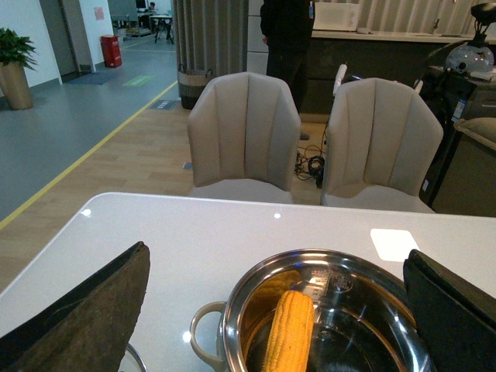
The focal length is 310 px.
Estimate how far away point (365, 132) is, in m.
1.37
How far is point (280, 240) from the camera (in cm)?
67.4
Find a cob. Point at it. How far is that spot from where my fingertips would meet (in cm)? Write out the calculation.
Where the fingertips would meet: at (274, 256), depth: about 10.2 cm
Cob: at (288, 346), depth: about 32.5 cm
Ahead = object depth - fingertip depth = 32.5 - 10.2 = 22.3 cm
Right of the fingertips: about 3.5 cm
Down from the fingertips: about 14.3 cm
Straight-line distance = sqrt(ahead^2 + right^2 + down^2) = sqrt(22.3^2 + 3.5^2 + 14.3^2) = 26.7 cm
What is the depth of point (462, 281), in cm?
8.3
